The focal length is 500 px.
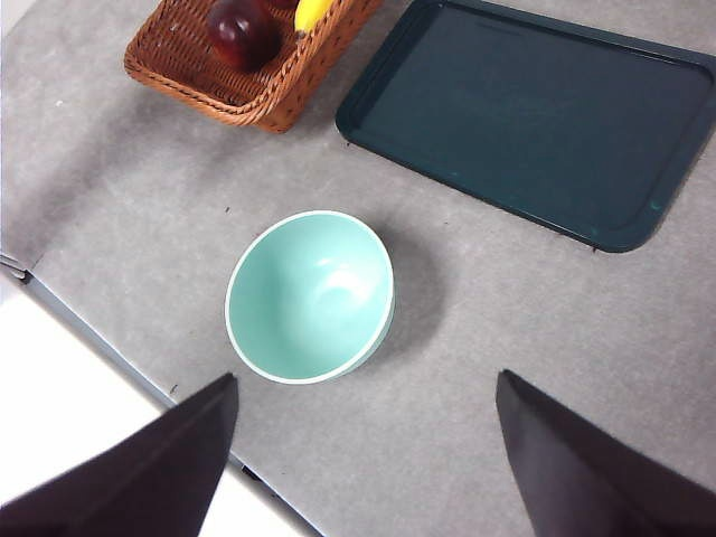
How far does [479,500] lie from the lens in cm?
30.8

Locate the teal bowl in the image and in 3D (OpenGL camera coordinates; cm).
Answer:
(311, 295), at (-4.3, -2.2, -38.8)

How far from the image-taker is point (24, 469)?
0.416 m

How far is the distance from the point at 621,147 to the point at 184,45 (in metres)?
0.415

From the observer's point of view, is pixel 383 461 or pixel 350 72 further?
pixel 350 72

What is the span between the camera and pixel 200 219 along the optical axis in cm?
45.7

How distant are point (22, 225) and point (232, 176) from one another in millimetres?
245

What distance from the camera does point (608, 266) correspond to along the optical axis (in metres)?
0.335

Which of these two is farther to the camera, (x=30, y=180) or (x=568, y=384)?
(x=30, y=180)

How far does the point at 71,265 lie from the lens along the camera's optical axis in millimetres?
485

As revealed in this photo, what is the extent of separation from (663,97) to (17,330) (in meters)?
0.579

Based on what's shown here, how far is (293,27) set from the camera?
495 mm

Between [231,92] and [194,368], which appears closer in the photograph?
[194,368]

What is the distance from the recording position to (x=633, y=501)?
0.070 meters

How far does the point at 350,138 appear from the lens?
432mm

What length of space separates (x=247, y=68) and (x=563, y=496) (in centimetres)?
47.5

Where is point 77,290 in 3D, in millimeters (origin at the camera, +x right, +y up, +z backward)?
(-268, -21, -470)

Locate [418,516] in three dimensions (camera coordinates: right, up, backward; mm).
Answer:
(32, -155, -315)
